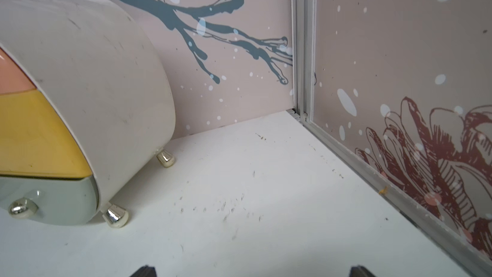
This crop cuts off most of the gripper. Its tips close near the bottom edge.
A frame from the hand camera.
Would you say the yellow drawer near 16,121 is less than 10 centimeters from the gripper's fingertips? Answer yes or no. No.
